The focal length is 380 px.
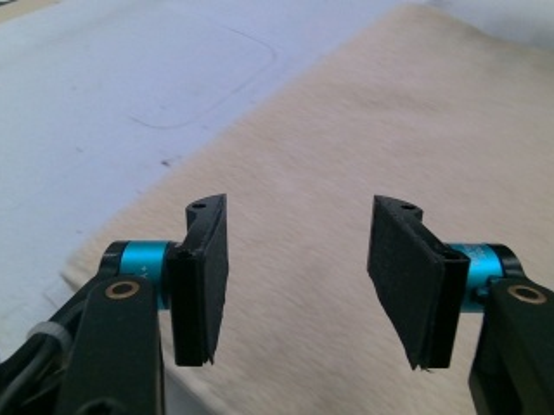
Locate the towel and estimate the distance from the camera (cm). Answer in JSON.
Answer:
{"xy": [416, 130], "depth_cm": 27.3}

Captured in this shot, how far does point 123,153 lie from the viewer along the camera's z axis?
23.4cm

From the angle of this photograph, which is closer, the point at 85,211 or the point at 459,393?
the point at 459,393

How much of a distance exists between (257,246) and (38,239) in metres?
0.114

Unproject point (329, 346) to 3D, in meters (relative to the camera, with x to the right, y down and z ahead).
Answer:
(0.023, 0.062, 0.168)

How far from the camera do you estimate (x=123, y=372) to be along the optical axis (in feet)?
0.159

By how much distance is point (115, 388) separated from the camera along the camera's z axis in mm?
46

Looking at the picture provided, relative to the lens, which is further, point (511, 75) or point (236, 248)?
point (511, 75)

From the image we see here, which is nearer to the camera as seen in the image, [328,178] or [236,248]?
[236,248]

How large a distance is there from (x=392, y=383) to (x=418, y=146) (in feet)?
0.531

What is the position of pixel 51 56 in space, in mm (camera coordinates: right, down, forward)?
(-186, -125, 301)

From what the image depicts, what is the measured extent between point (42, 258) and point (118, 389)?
16.9 cm

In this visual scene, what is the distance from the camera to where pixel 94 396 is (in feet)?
0.147

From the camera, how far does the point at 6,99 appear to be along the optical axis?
26.1 centimetres

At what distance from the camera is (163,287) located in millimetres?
78

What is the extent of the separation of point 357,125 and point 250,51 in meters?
0.125

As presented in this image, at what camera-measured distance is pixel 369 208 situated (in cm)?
22.2

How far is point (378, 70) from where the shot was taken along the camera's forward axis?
1.051 ft
